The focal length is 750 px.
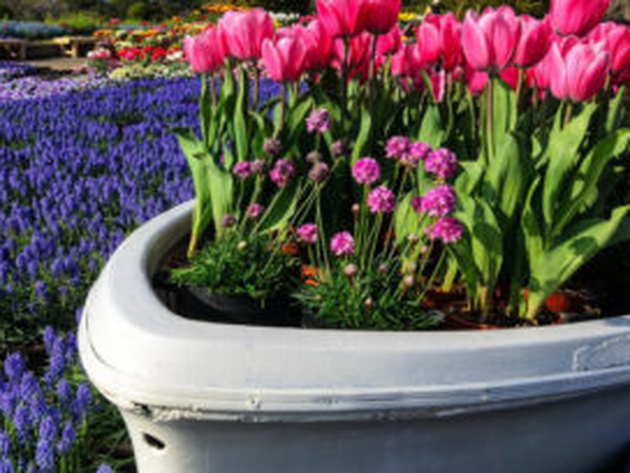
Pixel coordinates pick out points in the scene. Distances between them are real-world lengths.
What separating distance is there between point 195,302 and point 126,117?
7.63 m

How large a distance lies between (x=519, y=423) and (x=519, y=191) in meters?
0.62

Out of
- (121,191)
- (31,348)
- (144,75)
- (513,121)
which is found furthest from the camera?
(144,75)

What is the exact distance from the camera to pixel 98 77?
1538cm

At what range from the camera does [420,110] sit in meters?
2.92

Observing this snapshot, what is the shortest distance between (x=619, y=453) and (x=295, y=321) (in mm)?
1077

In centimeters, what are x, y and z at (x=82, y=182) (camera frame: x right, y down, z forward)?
(-176, -41, 552)

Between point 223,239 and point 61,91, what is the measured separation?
10.7m

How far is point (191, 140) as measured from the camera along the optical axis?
2636mm

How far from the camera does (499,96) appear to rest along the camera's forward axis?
2.38 meters

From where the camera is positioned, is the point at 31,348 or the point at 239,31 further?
the point at 31,348

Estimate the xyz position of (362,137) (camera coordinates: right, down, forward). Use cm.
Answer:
(15, -32, 249)

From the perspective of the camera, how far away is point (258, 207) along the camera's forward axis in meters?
2.35

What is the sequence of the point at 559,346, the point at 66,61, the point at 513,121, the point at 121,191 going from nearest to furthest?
the point at 559,346
the point at 513,121
the point at 121,191
the point at 66,61

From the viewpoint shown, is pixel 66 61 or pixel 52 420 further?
pixel 66 61

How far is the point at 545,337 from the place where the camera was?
1902mm

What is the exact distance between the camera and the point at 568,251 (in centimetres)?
204

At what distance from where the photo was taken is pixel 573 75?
209 centimetres

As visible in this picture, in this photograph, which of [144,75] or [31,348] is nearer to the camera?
[31,348]

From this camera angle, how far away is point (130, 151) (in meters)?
6.60

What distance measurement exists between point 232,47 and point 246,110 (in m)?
0.24

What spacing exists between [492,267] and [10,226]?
3383 millimetres

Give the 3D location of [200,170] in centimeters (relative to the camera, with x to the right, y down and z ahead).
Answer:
(-39, -23, 254)
